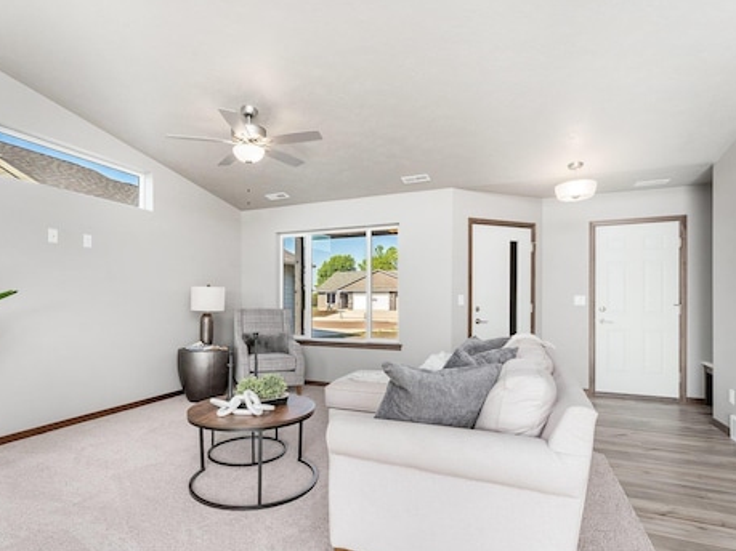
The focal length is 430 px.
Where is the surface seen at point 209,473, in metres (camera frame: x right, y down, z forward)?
(-1.09, 1.35, 2.80)

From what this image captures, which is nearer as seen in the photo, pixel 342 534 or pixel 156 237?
pixel 342 534

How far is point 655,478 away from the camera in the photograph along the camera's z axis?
9.76ft

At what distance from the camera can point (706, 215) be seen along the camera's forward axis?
511 centimetres

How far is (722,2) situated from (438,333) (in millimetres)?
3589

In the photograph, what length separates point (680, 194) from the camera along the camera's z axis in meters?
5.20

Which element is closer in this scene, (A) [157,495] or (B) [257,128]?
(A) [157,495]

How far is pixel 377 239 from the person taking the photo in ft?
18.8

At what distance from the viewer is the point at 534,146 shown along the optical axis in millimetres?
4231

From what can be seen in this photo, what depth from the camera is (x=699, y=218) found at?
5130 mm

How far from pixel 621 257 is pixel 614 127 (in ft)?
6.80

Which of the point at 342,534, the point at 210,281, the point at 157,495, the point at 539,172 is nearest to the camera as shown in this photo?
the point at 342,534

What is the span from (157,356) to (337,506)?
381 centimetres

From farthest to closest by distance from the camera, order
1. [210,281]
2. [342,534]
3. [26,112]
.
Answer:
1. [210,281]
2. [26,112]
3. [342,534]

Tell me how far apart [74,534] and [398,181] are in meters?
4.38

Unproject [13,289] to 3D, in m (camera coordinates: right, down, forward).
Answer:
(-3.03, 0.12, 3.44)

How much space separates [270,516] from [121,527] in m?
0.77

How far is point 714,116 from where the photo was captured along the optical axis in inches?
146

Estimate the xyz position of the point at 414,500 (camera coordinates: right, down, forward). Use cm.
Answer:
(18, 88, 166)

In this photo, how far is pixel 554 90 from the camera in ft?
11.2

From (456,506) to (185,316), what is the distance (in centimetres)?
445

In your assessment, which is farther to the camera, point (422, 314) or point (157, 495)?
point (422, 314)

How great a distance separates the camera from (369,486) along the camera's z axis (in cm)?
172
